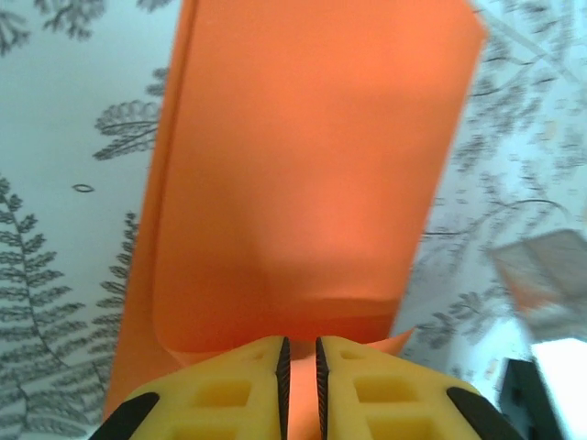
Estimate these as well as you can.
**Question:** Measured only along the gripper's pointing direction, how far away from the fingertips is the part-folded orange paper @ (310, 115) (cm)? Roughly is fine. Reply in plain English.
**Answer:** The axial distance from the jaws to the part-folded orange paper @ (310, 115) is 3 cm.

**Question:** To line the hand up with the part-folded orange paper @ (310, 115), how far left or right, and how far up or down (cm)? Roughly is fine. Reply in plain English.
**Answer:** Getting the TCP in line with the part-folded orange paper @ (310, 115) takes 0 cm right and 6 cm up.

